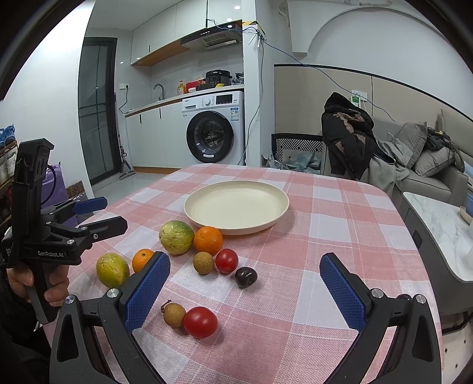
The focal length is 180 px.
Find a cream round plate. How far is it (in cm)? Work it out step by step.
Pixel: (237, 207)
Opposite edges: (184, 207), (288, 207)
Size in the image = 288 - 184 = 104 px
Physical size ≈ 19.4 cm
Depth = focal length · physical size / size in the image = 180 · 19.4 / 104 = 33.6 cm
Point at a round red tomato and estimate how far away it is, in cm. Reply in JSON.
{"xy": [201, 323], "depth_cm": 12.8}
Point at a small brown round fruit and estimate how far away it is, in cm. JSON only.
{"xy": [202, 260], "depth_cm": 20.6}
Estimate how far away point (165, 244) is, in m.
0.225
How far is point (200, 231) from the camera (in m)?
0.242
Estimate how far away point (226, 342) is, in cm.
13.4
